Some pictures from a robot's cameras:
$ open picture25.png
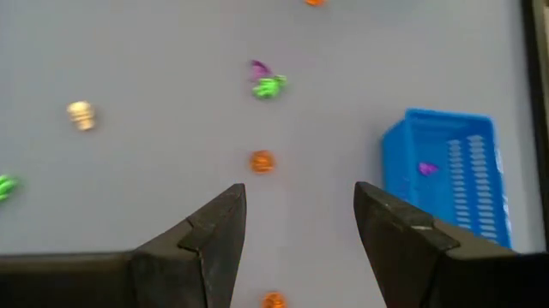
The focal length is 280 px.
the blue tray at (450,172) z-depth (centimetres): 33.0
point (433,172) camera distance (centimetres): 32.4
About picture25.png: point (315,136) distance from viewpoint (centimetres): 30.3
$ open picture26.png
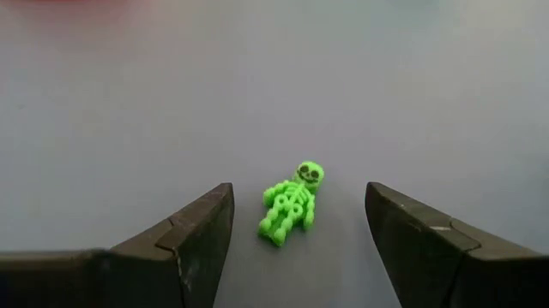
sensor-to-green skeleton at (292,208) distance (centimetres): 10.3
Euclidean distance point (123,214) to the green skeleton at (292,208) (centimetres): 6.5
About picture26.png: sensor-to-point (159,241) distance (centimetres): 6.1
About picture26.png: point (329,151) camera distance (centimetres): 13.3
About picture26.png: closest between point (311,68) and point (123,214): point (123,214)
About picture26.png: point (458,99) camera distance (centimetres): 16.4
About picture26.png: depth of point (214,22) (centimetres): 18.8
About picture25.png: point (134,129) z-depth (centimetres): 26.0
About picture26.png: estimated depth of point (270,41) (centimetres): 18.1
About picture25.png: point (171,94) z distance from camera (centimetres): 27.4
